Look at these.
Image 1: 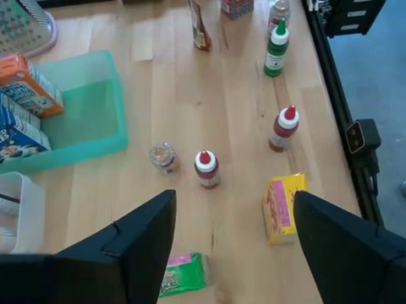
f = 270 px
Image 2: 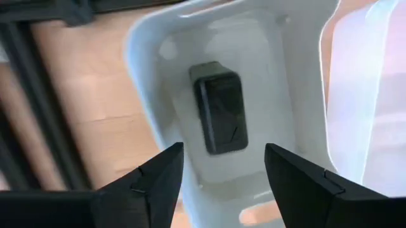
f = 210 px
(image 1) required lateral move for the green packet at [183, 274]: left
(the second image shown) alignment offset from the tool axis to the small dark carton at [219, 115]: left 0.1 cm, then up 0.9 cm
